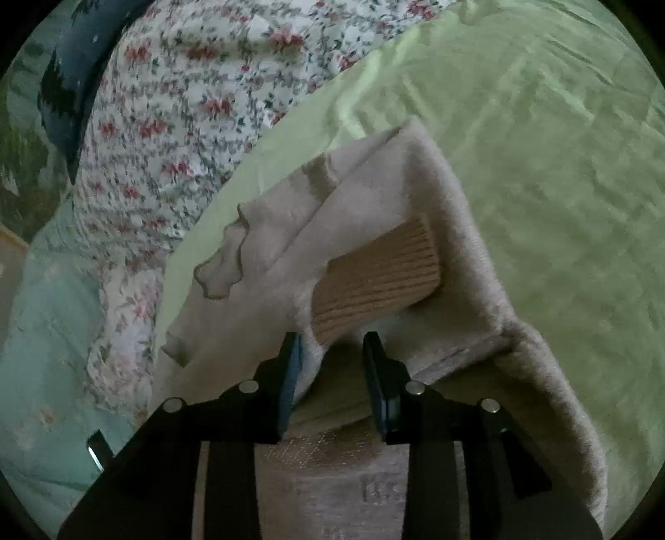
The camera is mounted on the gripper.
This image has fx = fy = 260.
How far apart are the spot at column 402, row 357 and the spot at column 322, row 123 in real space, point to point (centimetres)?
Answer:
Roughly 26.3 centimeters.
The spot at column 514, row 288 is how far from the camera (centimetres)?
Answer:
Roughly 9.6 centimeters.
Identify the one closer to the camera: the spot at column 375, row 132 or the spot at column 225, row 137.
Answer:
The spot at column 375, row 132.
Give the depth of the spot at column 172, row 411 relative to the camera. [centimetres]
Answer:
Roughly 6.1 centimeters.
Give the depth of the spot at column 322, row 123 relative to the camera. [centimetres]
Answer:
Roughly 25.8 centimeters.
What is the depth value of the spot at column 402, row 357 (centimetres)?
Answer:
Roughly 10.8 centimeters.
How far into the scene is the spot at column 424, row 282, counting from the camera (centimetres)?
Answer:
Roughly 10.9 centimeters.
